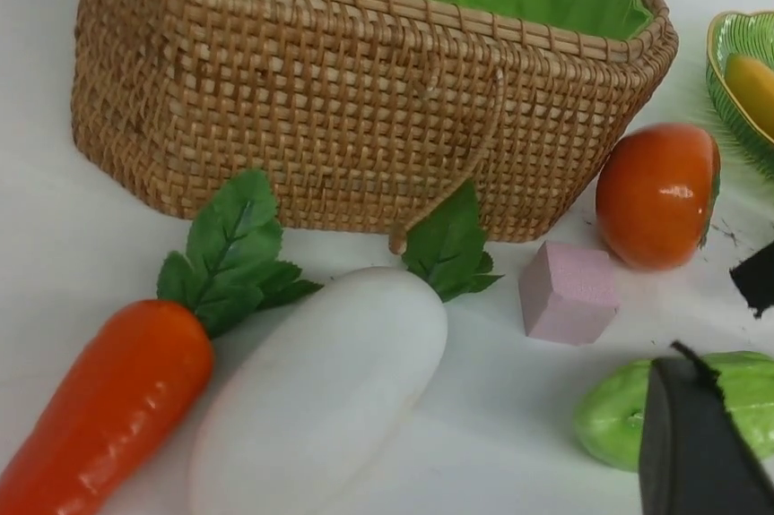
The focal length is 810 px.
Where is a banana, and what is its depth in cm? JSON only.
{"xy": [773, 107], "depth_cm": 55.5}
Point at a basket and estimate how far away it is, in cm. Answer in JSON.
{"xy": [331, 81], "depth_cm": 32.2}
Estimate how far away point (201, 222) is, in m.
0.32
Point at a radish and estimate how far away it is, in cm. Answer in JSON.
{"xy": [318, 396], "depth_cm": 27.4}
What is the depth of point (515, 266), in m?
0.42
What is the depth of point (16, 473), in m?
0.24
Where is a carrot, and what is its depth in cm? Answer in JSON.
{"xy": [135, 381], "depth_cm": 26.3}
